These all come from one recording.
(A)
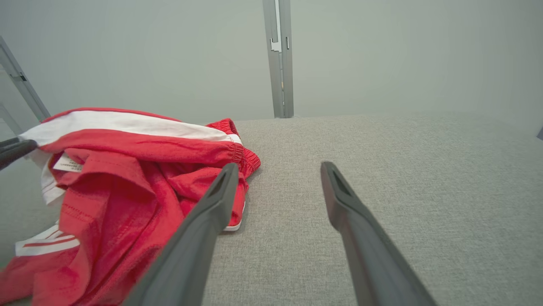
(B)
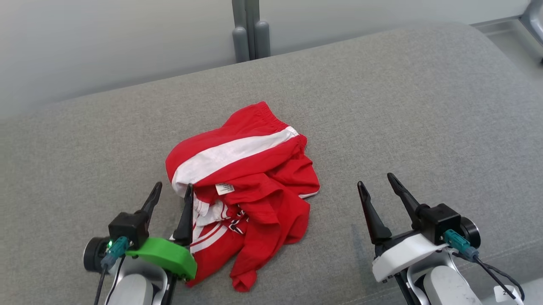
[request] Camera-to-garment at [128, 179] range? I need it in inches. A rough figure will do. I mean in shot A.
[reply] 7 inches
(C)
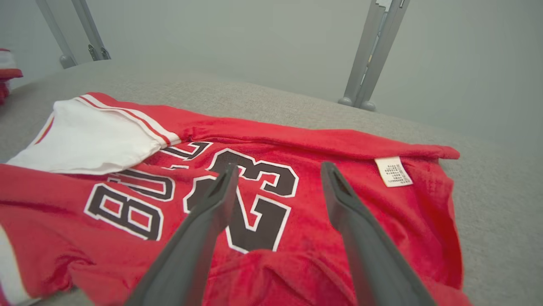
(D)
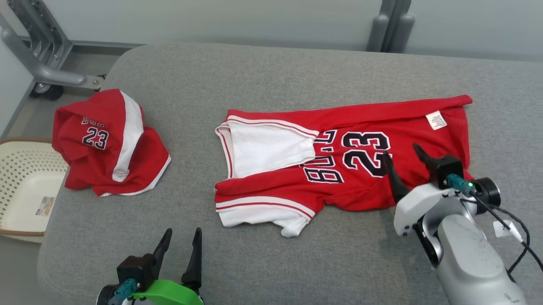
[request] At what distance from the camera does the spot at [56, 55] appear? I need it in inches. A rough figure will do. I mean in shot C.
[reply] 28 inches
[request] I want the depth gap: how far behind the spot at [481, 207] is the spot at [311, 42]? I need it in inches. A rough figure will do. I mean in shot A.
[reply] 17 inches
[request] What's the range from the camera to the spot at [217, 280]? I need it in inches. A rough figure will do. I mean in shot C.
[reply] 5 inches
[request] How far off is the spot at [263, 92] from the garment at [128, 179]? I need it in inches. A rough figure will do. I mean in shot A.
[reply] 25 inches
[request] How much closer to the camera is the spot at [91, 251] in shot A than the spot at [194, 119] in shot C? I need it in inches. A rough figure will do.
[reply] 3 inches
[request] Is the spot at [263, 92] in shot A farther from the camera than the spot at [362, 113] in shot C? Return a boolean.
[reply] true
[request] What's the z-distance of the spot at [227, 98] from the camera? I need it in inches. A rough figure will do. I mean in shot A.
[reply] 30 inches
